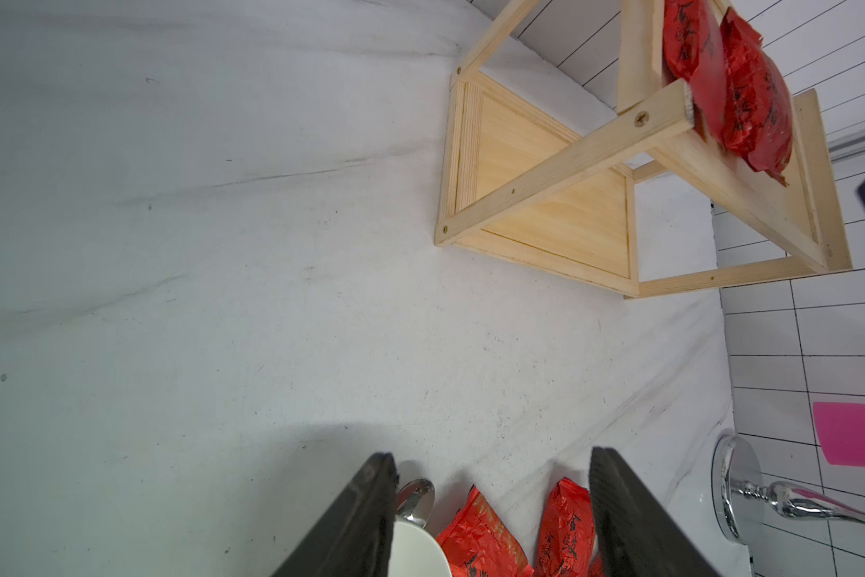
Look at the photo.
Operator: fingertips to the red sachet located at (757, 133), forward component along the gripper's axis only?
Robot: About 14.6 centimeters.
Operator: Is the red sachet located at (757, 133) higher or lower than the gripper's aim point in the wrist camera, and by what distance?
Robot: 6.0 centimeters up.
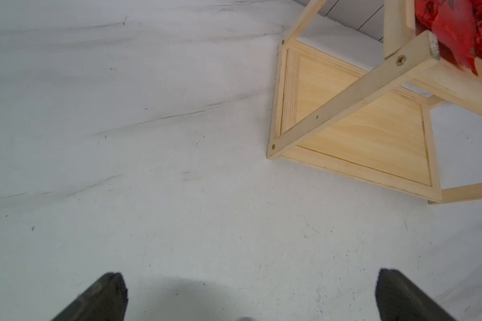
Operator: fingertips to the red sachet located at (442, 4), forward component along the gripper's axis only?
Robot: About 13.0 centimeters.
Operator: Is the red sachet located at (442, 4) higher or lower than the gripper's aim point in the wrist camera, and by what distance?
Robot: 7.8 centimeters up.
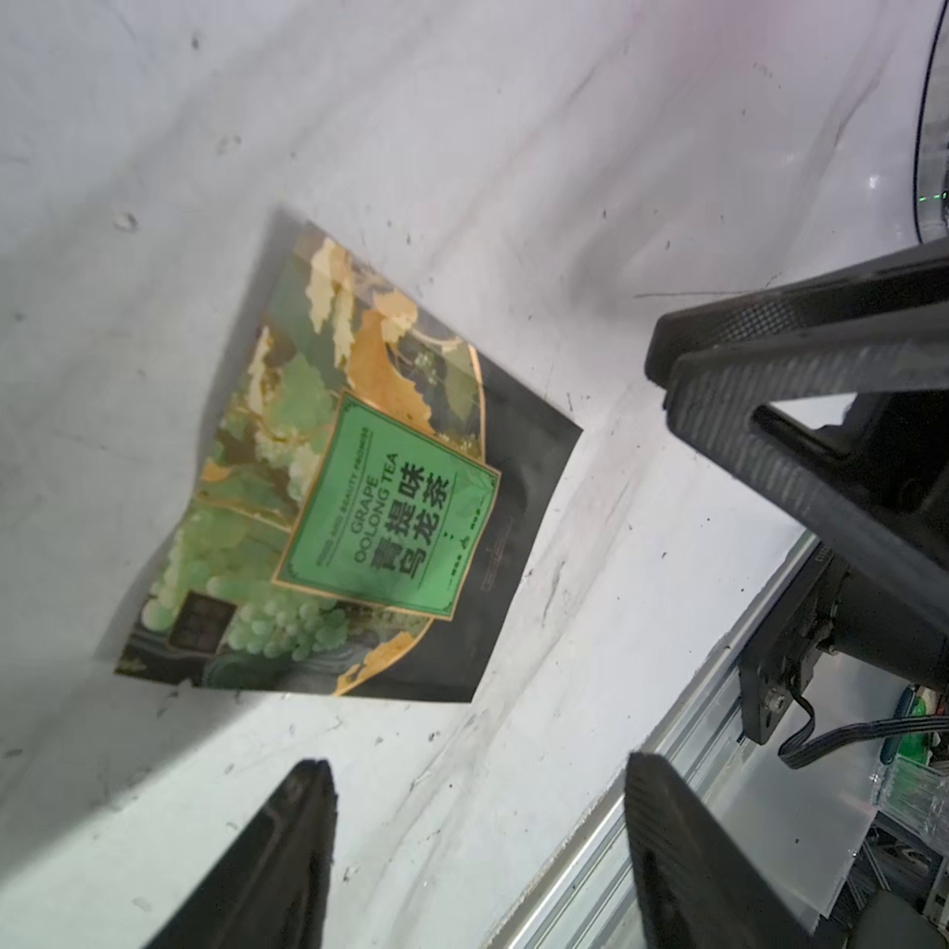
Operator: fingertips to the Grape Oolong packet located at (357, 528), forward component along the gripper's axis only?
Robot: About 3.5 centimeters.
Operator: Is the Grape Oolong packet higher or lower than the gripper's aim point in the wrist camera, and by what distance?
Robot: 2.7 centimeters up.
